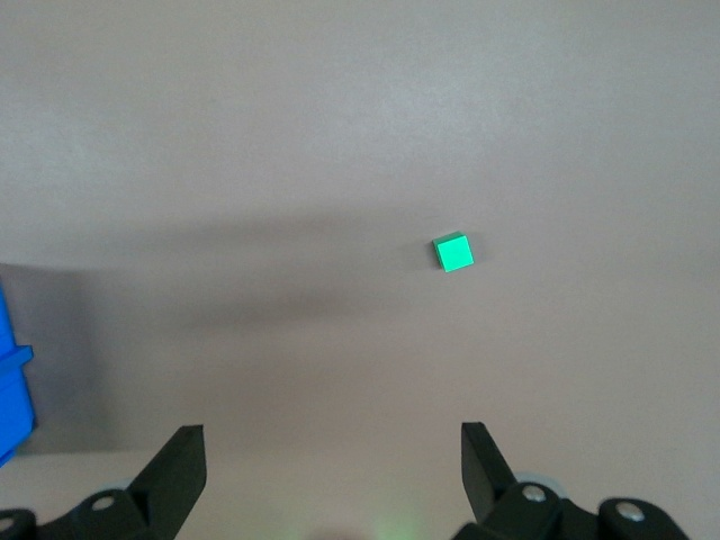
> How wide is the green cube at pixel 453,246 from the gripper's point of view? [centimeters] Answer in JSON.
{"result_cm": 4.0}
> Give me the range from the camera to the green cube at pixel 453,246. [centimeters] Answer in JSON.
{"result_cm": 51.4}
